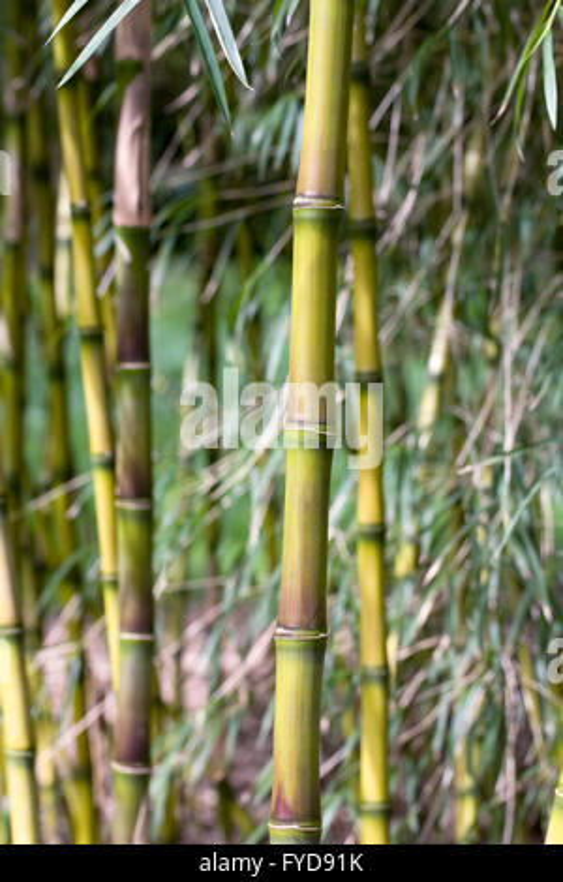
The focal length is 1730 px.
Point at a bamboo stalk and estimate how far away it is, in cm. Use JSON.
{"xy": [62, 477], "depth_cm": 224.2}
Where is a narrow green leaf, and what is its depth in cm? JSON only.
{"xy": [550, 79], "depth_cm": 140.6}
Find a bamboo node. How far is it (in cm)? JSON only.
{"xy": [299, 635], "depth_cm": 134.0}
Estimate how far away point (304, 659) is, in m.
1.347
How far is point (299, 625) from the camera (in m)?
1.340
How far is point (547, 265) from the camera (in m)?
2.093
